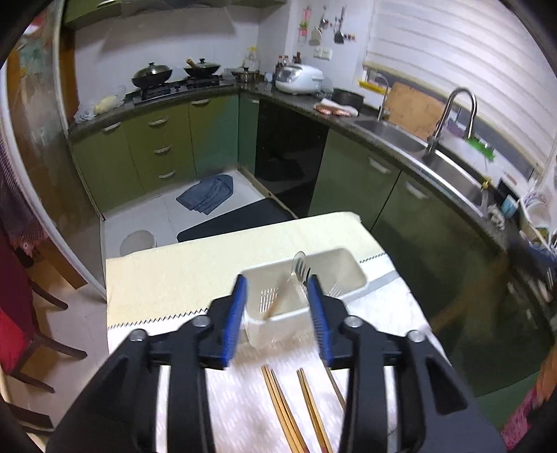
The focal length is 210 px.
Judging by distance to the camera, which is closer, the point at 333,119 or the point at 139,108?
the point at 333,119

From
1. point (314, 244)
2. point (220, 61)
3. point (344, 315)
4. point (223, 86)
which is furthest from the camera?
point (220, 61)

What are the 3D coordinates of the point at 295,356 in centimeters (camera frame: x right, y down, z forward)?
(3.0, 20.4, 29.9)

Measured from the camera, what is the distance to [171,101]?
3.698 ft

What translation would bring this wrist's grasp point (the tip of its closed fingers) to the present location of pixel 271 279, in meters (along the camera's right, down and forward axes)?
(-0.005, 0.023, 0.112)

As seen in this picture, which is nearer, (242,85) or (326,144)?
(326,144)

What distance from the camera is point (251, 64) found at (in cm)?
163.9

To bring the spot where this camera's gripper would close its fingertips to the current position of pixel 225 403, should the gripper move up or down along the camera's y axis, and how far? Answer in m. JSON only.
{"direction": "down", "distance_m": 0.225}

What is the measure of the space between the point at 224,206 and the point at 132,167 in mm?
788

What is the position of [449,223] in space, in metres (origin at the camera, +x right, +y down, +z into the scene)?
(0.645, -0.021, 0.602)

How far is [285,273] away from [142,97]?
163.2 cm

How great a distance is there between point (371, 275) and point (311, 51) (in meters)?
1.77

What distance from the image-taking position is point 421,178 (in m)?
0.65

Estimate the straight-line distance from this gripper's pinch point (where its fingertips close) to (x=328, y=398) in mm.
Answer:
272

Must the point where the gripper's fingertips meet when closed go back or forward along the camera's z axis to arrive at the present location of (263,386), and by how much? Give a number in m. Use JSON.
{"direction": "forward", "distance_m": 0.130}

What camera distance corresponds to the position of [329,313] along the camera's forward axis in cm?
8.6

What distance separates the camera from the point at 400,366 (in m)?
0.06

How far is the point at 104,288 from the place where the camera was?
91.7cm

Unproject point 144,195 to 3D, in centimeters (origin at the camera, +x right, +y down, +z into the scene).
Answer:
(-107.6, -27.2, 149.4)

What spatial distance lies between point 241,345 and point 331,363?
0.946ft

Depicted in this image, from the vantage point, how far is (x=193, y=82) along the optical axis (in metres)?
1.29

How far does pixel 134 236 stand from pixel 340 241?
113.8 cm

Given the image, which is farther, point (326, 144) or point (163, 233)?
point (163, 233)

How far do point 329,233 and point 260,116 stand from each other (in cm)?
114.9

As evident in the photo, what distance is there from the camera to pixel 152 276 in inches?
14.45

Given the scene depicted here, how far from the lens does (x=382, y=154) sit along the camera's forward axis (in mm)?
752

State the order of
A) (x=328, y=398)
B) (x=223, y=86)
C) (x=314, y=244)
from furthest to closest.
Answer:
(x=223, y=86)
(x=314, y=244)
(x=328, y=398)
